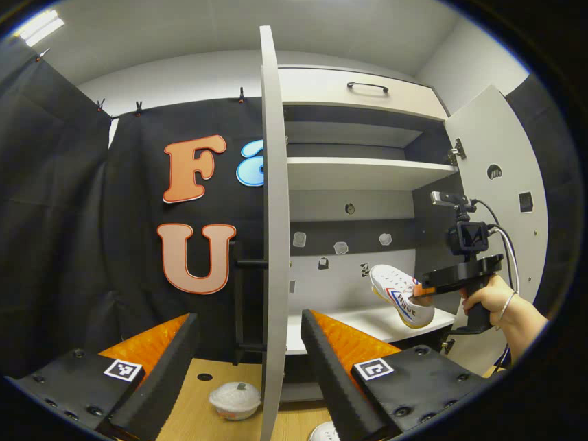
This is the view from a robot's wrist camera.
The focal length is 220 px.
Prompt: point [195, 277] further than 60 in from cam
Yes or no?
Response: No.

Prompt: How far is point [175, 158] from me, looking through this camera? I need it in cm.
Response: Point [175, 158] sits about 77.0 cm away.

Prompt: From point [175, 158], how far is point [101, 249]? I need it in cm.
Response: They're about 54.2 cm apart.

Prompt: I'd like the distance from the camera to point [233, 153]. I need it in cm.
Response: It's roughly 78.9 cm from the lens.

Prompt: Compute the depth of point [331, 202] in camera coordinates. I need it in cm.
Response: It's 66.9 cm away.

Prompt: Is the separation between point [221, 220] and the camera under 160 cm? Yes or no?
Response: Yes.

